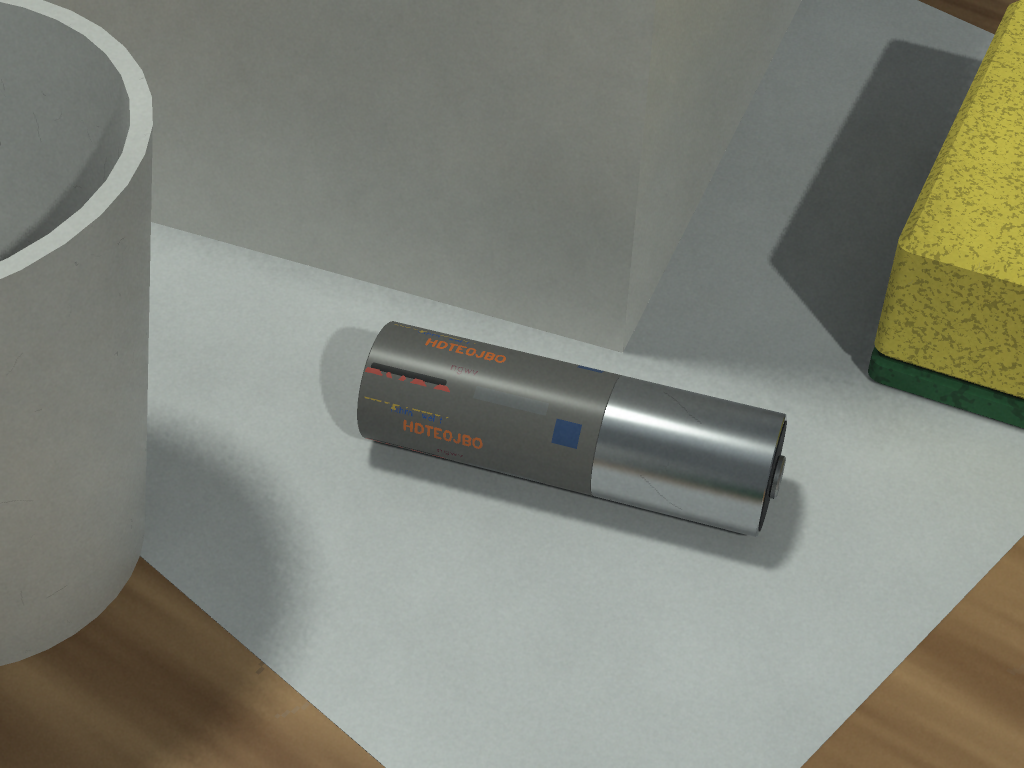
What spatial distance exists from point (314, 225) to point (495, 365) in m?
0.06

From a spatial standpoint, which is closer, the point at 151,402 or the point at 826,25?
the point at 151,402

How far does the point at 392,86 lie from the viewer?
0.29m

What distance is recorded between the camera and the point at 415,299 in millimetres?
323

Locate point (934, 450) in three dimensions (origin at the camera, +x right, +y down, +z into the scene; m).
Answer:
(0.075, 0.012, 0.297)

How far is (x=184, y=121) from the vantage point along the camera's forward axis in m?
0.32

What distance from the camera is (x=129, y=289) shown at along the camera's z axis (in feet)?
0.74

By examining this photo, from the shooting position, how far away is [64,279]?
0.685 feet

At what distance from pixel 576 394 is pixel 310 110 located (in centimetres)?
7.5

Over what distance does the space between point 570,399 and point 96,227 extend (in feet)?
0.30

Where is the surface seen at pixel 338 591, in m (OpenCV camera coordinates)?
(-0.028, 0.034, 0.271)

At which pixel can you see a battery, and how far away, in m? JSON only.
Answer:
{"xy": [573, 427], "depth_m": 0.274}

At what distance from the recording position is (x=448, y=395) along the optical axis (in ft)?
0.91

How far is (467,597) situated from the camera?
271 millimetres

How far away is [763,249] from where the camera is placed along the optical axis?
336mm

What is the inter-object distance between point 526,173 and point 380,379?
4.6 cm

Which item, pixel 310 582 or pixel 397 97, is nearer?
pixel 310 582

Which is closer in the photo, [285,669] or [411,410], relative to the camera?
[285,669]
